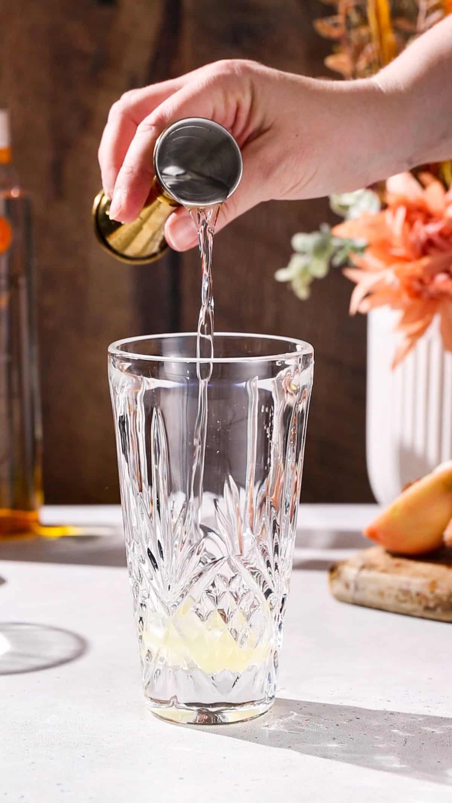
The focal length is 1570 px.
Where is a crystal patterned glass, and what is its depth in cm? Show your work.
Position in the image: (211, 513)
Edge pixels: (208, 722), (217, 333)
Size in the image = sqrt((217 - 208)**2 + (722 - 333)**2) = 389 px
True size ~ 15.7 cm
Distance from the camera = focal length * true size / size in the image = 1570 * 15.7 / 389 = 63.4 cm
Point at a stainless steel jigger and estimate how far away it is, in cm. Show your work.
Position in the image: (174, 185)
Edge pixels: (110, 252), (227, 131)
Size in the image = sqrt((227 - 110)**2 + (252 - 131)**2) = 168 px
True size ~ 6.8 cm
Distance from the camera = focal length * true size / size in the image = 1570 * 6.8 / 168 = 63.5 cm
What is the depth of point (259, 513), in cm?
63.3
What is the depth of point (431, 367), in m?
0.925
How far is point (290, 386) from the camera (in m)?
0.631
